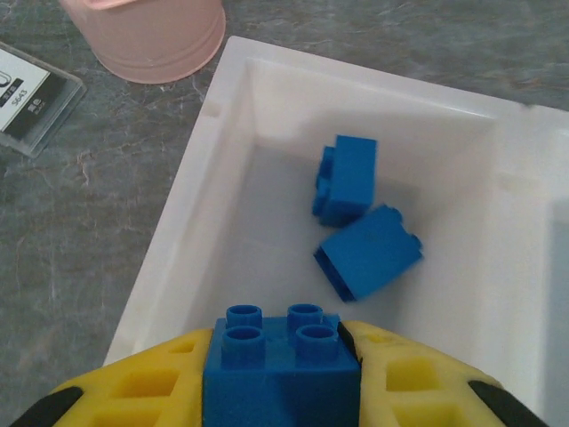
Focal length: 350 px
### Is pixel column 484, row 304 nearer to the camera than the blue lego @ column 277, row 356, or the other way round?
blue lego @ column 277, row 356

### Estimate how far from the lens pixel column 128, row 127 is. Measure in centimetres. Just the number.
21.6

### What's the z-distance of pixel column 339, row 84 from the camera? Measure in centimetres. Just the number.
13.8

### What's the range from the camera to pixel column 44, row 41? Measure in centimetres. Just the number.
23.2

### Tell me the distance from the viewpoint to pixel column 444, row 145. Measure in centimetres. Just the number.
15.2

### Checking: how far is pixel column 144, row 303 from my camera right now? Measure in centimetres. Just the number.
11.3

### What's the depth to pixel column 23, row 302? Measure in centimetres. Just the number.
18.7

